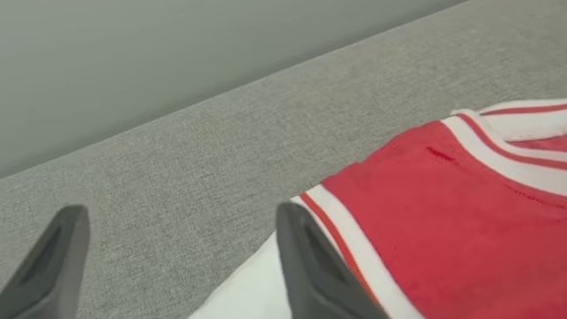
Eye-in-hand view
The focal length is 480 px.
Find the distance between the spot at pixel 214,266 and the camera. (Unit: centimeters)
Approximately 20.9 centimeters
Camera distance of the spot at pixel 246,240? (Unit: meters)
Approximately 0.217 meters
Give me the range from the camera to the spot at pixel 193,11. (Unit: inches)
Approximately 18.1 inches
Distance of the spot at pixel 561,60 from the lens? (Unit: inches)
Approximately 11.5 inches
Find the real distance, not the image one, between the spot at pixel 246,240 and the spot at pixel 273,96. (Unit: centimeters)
Approximately 10.8 centimeters
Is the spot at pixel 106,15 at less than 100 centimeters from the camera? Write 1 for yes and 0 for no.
1
